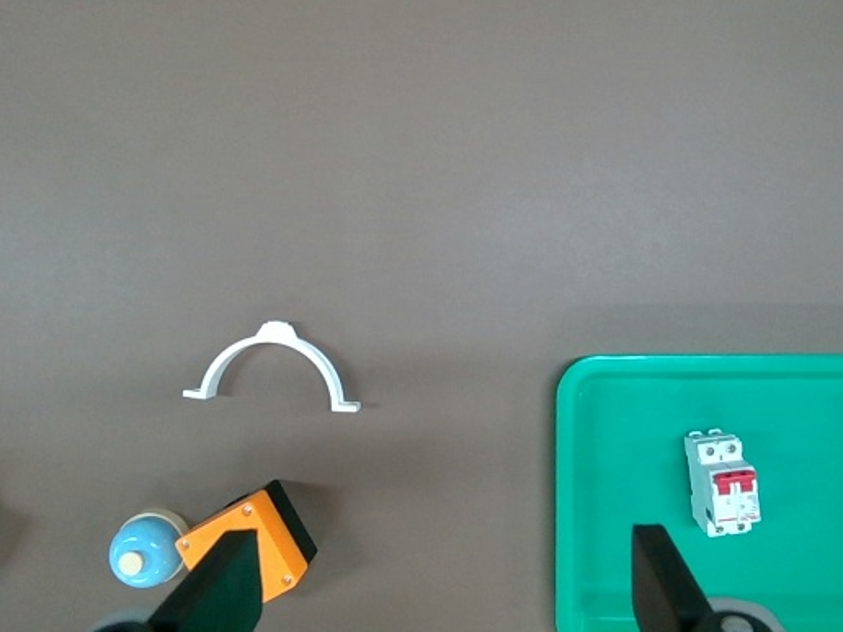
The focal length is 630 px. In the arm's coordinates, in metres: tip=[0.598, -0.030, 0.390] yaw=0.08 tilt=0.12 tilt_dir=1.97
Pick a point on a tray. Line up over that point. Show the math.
Tray: pixel (569, 503)
Going straight down, the gripper lands at: (487, 373)
Offset right in the picture ≈ 0.068 m
Offset up in the picture ≈ -0.107 m
Picture right, in the arm's axes = (cos(yaw), sin(yaw)) = (cos(0.08), sin(0.08)) = (0.997, 0.080)
Picture up, in the arm's axes = (-sin(yaw), cos(yaw)) = (-0.080, 0.997)
Move = offset right × picture right + offset up × picture up = 0.068 × (0.997, 0.080) + (-0.107) × (-0.080, 0.997) = (0.076, -0.101) m
Target = tip + move = (0.598, -0.030) + (0.076, -0.101) = (0.674, -0.131) m
Distance to move = √(0.076² + (-0.101)²) = 0.126 m
Lined up before the move (within 0.02 m)? 0.126 ≥ 0.02, so no
